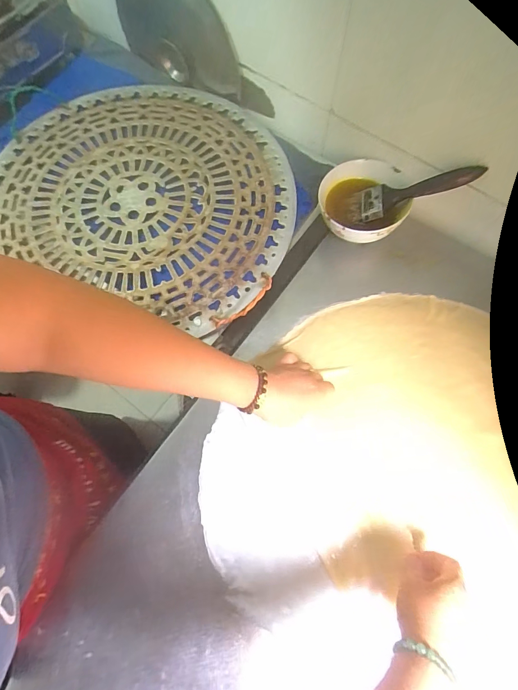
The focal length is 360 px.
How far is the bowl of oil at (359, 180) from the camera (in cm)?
57.7
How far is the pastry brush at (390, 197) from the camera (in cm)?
53.9
